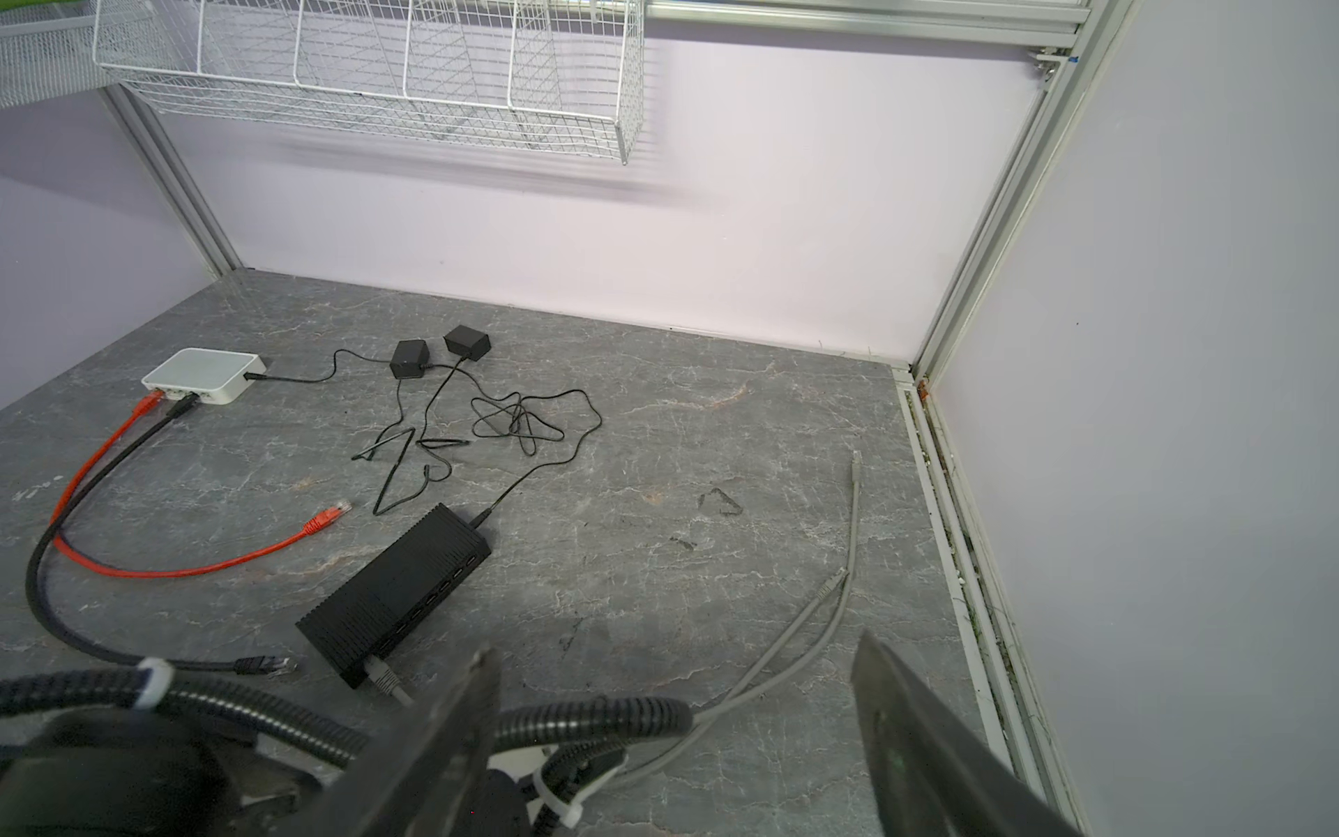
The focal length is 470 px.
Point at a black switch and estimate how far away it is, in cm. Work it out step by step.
Pixel: (395, 590)
Edge pixels: (370, 561), (423, 619)
Apparent size = sqrt((423 - 370)^2 + (619 - 561)^2) = 79 px
Physical size: about 7.1 cm
Distance = focal length * physical size / apparent size = 470 * 7.1 / 79 = 42.2 cm
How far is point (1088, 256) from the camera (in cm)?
45.7
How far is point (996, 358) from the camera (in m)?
0.580
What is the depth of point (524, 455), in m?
0.554
